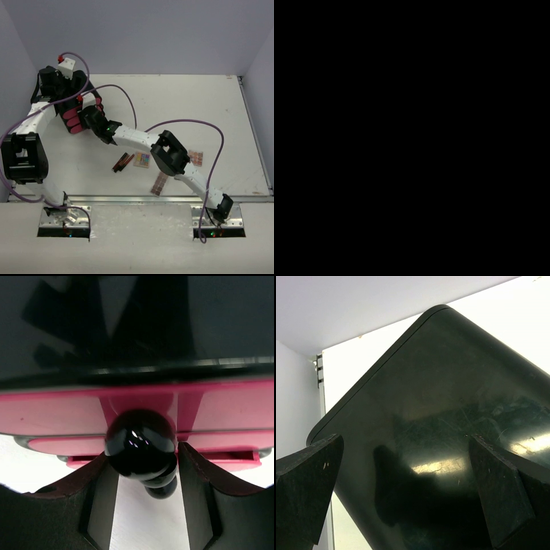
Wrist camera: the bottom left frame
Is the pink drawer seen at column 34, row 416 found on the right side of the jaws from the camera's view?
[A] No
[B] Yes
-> [A] No
